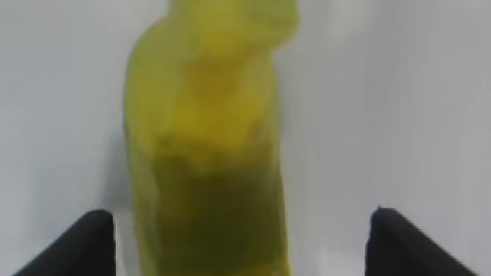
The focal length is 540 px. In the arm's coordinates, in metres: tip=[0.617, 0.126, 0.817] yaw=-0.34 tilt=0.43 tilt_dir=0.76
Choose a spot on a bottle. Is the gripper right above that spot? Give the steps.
Bottle: pixel (201, 255)
Going straight down, the gripper lands at: (233, 237)
Offset right in the picture: about -0.008 m
Offset up in the picture: about -0.004 m
Picture right, in the arm's axes = (cos(yaw), sin(yaw)) = (cos(-0.34), sin(-0.34)) = (0.943, -0.333)
Picture up, in the arm's axes = (-sin(yaw), cos(yaw)) = (0.333, 0.943)
Move = offset right * picture right + offset up * picture up = -0.008 * (0.943, -0.333) + (-0.004) * (0.333, 0.943) = (-0.009, -0.001) m
New position = tip + move = (0.617, 0.126) + (-0.009, -0.001) = (0.608, 0.125) m
Length of the move = sqrt((-0.009)^2 + (-0.001)^2) = 0.009 m
Lined up (within 0.02 m)? 0.009 < 0.02, so yes
